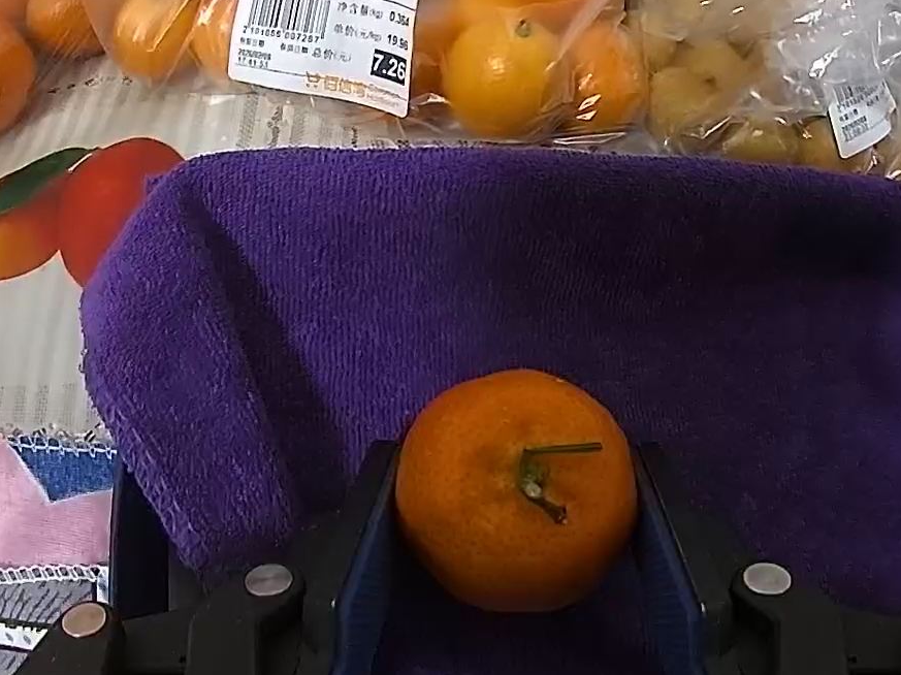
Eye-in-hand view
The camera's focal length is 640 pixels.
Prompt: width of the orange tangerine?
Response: Around 3.8 centimetres across.

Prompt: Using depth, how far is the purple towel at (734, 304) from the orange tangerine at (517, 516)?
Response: Looks like 8.5 centimetres.

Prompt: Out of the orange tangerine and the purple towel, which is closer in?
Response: The orange tangerine.

